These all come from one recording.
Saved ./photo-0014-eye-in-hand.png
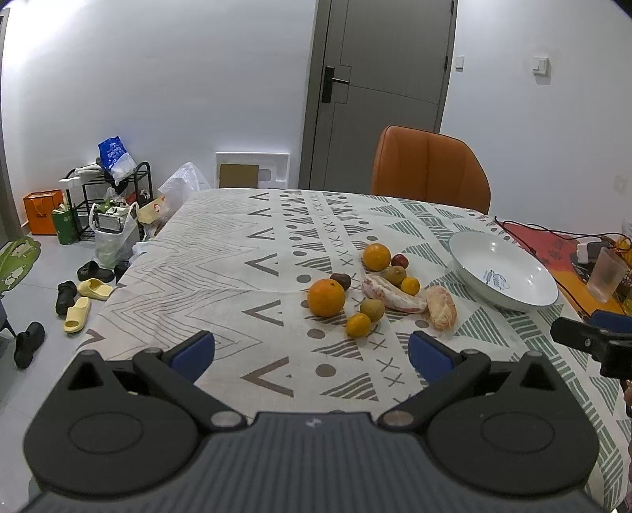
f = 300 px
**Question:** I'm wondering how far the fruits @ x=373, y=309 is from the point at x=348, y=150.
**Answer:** 1.66 metres

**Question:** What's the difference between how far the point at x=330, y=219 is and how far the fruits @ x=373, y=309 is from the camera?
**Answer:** 0.21 metres

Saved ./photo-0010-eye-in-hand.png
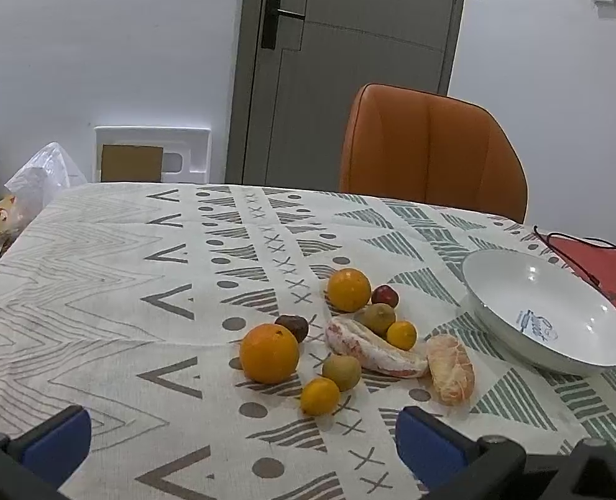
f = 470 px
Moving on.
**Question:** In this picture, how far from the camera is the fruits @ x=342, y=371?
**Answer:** 0.31 metres

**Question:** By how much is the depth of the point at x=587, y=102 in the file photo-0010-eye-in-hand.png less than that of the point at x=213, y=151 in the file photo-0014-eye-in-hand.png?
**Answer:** 0.57 metres

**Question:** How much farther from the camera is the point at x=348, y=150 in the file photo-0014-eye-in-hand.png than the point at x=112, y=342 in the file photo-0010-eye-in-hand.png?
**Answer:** 1.46 metres

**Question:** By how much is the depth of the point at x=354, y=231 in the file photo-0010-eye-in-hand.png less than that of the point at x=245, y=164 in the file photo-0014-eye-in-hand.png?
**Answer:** 1.16 metres

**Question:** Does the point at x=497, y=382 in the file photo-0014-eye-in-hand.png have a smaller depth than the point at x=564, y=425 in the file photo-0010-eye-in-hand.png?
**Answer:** yep

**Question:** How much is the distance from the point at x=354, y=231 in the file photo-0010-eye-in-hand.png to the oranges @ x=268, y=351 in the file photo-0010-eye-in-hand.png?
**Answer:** 0.29 metres

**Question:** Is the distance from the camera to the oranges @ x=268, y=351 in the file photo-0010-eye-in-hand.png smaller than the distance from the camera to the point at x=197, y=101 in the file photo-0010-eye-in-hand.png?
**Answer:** yep

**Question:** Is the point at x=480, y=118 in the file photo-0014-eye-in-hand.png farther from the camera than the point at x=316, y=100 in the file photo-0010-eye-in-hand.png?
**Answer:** nope

